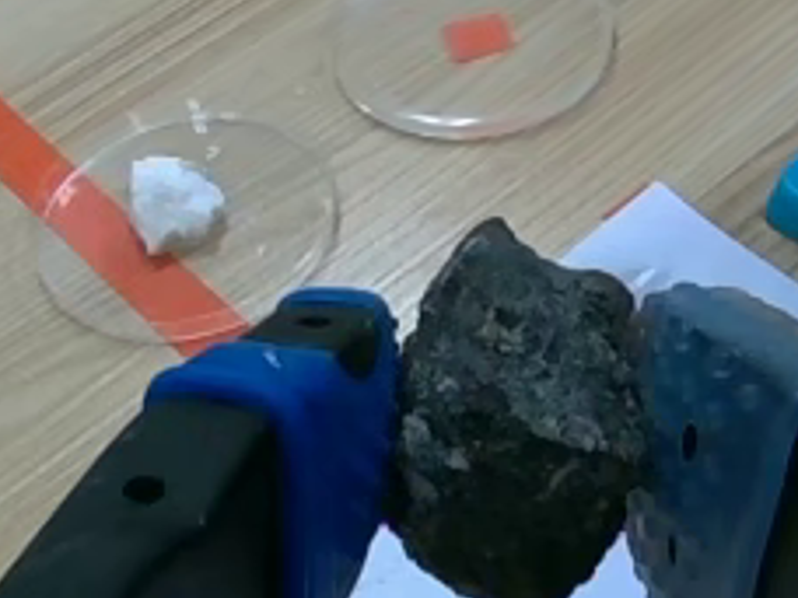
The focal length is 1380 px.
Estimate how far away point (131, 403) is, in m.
0.379
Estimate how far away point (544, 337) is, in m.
0.144
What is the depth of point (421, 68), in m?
0.452
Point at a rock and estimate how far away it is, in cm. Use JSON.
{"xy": [519, 459], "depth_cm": 13.8}
